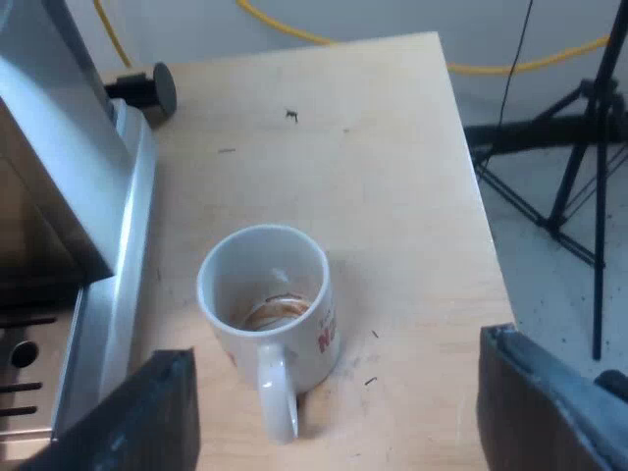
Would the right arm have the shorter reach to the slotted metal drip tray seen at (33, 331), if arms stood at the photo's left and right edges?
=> No.
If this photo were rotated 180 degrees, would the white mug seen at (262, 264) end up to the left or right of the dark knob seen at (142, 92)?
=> Left.
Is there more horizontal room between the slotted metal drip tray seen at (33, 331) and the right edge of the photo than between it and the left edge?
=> Yes.
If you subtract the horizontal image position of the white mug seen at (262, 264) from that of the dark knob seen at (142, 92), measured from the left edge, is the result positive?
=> No.
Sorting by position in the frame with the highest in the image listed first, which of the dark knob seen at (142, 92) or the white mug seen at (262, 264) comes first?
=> The dark knob.
